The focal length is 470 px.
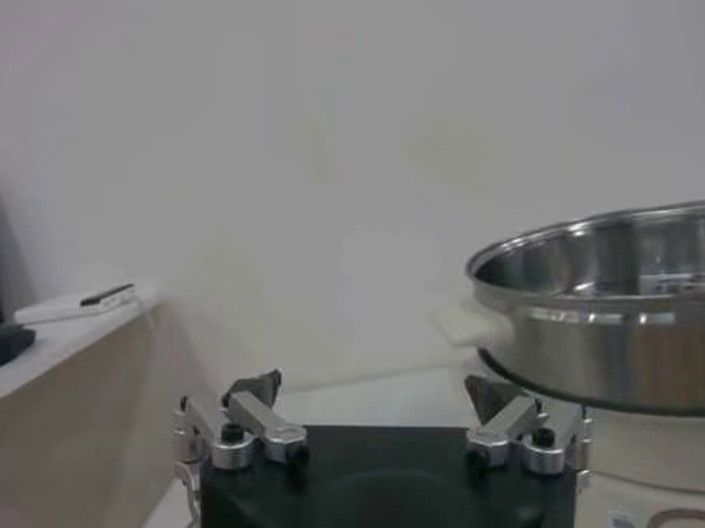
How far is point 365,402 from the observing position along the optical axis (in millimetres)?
689

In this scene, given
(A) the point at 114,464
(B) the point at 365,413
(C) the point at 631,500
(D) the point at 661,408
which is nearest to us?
(D) the point at 661,408

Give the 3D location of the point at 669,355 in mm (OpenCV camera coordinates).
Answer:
(183, 52, 268)

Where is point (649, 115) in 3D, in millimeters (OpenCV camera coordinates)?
(405, -202, 634)

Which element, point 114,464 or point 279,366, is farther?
point 114,464

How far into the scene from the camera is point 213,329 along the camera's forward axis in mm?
775

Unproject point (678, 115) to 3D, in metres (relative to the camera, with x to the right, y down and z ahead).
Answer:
(0.441, -0.200, 0.628)

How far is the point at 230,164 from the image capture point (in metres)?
0.72

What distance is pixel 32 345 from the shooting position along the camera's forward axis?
572 millimetres

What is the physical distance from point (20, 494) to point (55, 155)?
634mm

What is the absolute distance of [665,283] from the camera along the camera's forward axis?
1.548 ft

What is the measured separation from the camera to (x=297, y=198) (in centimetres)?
71.9

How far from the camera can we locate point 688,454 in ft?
0.91

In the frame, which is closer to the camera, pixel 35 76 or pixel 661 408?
pixel 661 408

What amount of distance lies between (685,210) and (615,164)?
0.21 m

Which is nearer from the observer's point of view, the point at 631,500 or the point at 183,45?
the point at 631,500

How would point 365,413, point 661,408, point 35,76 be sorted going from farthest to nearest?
point 35,76 > point 365,413 > point 661,408

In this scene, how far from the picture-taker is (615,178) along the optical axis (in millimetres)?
658

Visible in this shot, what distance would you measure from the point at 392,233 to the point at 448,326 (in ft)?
1.18

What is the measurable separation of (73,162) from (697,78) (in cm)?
90.9

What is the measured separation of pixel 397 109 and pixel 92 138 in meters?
0.47

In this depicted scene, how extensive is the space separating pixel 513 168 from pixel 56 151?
702 mm

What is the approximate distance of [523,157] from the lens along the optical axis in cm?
66.9
